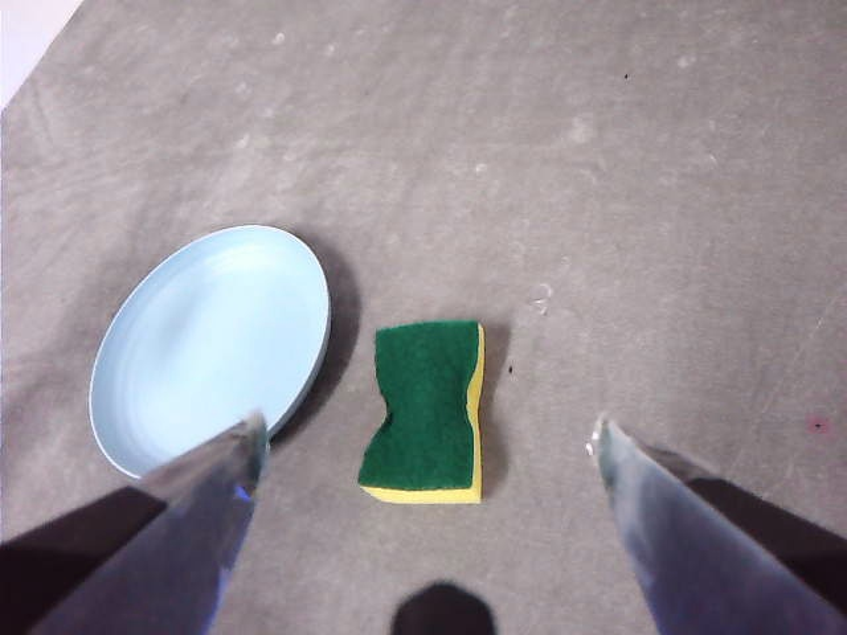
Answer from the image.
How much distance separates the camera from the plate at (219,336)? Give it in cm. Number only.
45.4
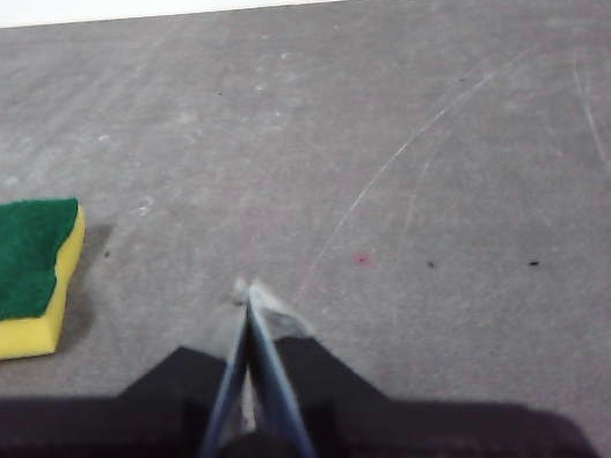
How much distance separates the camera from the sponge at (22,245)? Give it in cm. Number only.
29.7
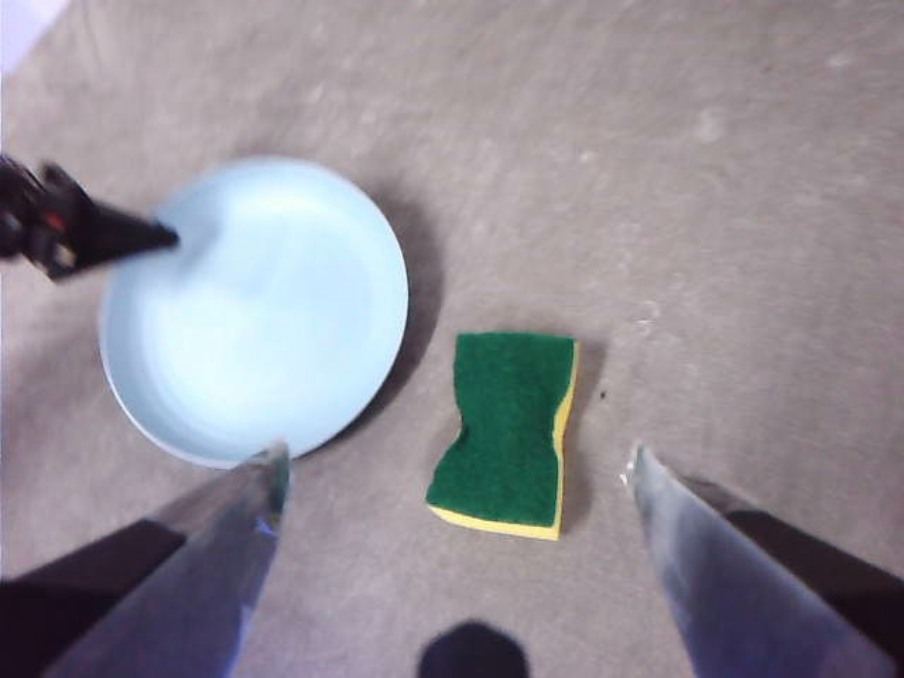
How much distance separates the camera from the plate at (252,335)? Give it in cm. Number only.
43.9
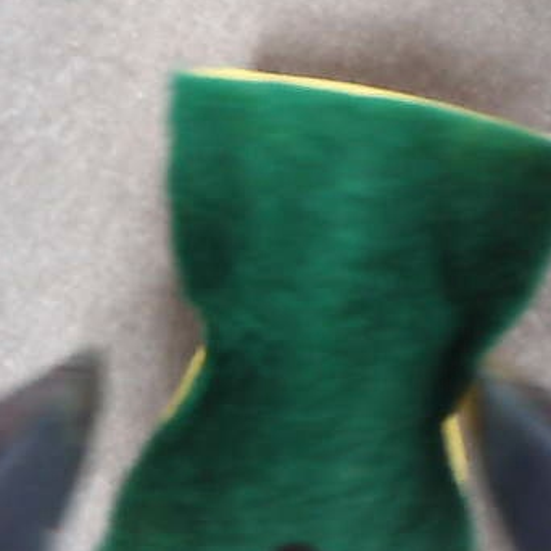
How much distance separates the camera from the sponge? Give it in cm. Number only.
12.3
